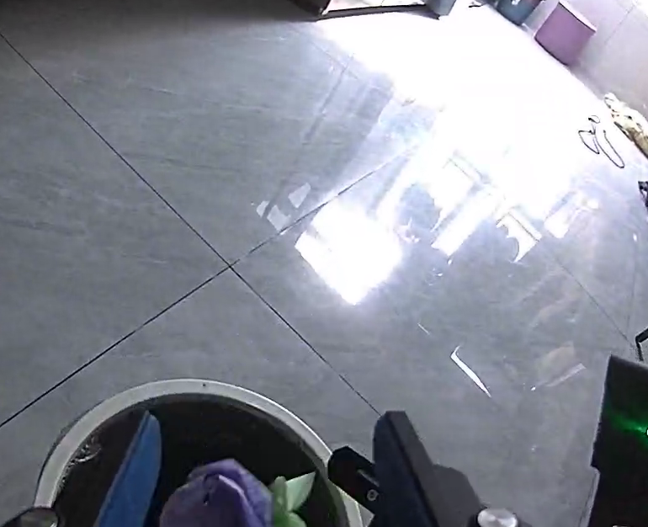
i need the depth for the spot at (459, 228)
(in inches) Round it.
Roughly 47 inches.

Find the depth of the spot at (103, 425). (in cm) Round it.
Roughly 34 centimetres.

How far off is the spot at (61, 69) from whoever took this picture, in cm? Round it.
Roughly 92 centimetres.

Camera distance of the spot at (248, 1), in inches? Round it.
Roughly 58 inches.

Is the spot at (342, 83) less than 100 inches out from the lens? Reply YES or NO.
YES.

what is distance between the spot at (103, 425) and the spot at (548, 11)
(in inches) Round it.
Roughly 148 inches.

